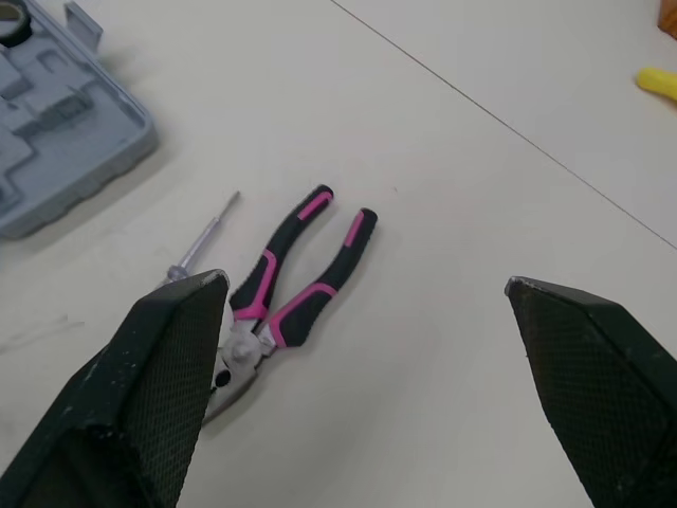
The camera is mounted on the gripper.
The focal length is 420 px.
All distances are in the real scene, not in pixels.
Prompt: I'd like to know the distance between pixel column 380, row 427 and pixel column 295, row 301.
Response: roughly 8.0cm

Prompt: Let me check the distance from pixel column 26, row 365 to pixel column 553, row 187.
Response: roughly 34.1cm

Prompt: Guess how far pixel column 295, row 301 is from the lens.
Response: roughly 22.6cm

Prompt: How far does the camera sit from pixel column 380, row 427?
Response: roughly 21.5cm

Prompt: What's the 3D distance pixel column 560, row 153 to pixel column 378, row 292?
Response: roughly 17.2cm

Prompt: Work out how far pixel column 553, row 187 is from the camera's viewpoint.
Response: roughly 28.0cm

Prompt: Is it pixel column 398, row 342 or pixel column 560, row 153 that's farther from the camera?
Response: pixel column 560, row 153

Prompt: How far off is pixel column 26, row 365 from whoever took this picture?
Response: roughly 22.2cm

